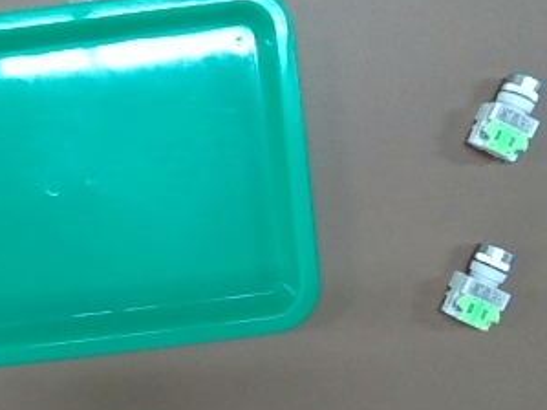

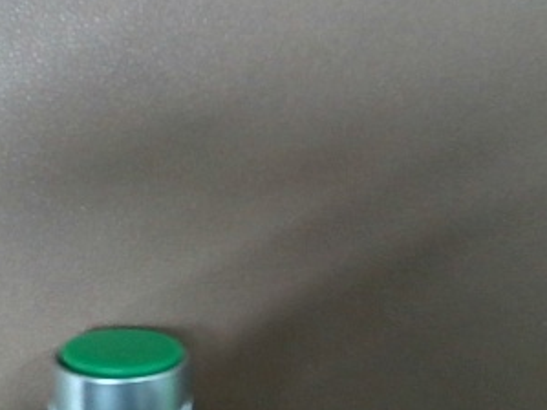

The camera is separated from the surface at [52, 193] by 146mm.
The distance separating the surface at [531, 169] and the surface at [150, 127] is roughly 83mm.
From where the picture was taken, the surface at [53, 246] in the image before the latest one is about 546mm away.
